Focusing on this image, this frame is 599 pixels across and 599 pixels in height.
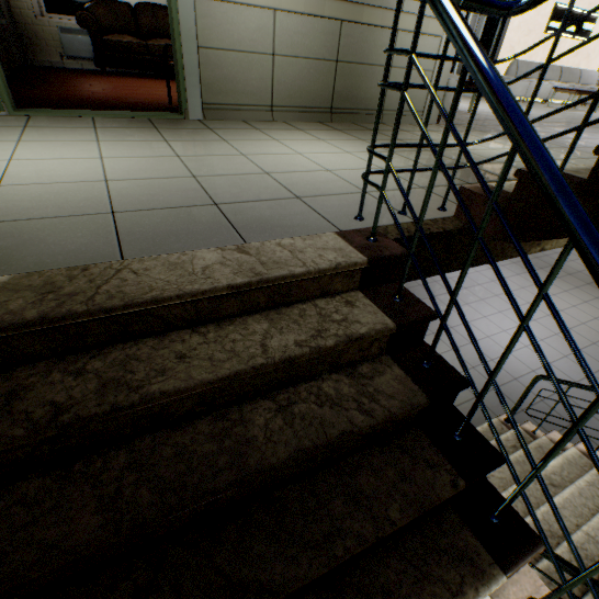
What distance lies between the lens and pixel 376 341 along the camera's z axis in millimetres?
1509

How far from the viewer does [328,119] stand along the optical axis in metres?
4.58

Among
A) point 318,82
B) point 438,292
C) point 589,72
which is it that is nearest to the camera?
point 318,82

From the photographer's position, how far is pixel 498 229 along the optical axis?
6.12ft

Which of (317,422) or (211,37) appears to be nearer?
(317,422)

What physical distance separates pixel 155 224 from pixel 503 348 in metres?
6.85

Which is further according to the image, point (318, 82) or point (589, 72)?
point (589, 72)

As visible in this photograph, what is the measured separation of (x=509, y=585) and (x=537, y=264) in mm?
10460

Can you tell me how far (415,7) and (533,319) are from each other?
20.6 ft

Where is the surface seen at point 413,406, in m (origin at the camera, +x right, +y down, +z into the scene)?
(0.44, 0.42, 1.34)

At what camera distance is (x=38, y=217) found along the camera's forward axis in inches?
64.4

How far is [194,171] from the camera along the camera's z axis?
7.86ft

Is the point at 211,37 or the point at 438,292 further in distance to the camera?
the point at 438,292

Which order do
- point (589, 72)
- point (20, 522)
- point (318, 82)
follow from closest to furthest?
point (20, 522) → point (318, 82) → point (589, 72)

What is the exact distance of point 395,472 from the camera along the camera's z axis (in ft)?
4.25

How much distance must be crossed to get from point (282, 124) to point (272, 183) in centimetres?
223

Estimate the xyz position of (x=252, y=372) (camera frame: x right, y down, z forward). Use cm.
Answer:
(-16, 26, 122)

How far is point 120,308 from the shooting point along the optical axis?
1168 mm

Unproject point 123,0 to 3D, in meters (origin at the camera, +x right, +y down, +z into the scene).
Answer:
(-3.28, -5.58, 6.87)

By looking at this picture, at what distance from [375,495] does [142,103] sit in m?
4.99

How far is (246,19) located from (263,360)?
12.8 ft

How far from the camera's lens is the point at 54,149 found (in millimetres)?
2529

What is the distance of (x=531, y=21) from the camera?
11.0 metres
